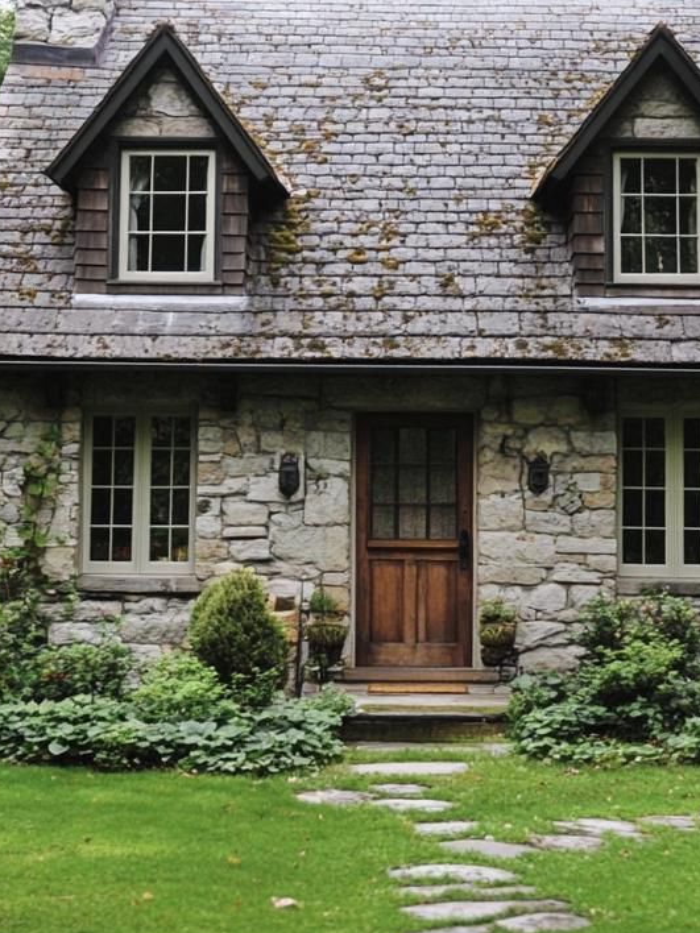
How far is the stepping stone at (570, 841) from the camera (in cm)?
800.8
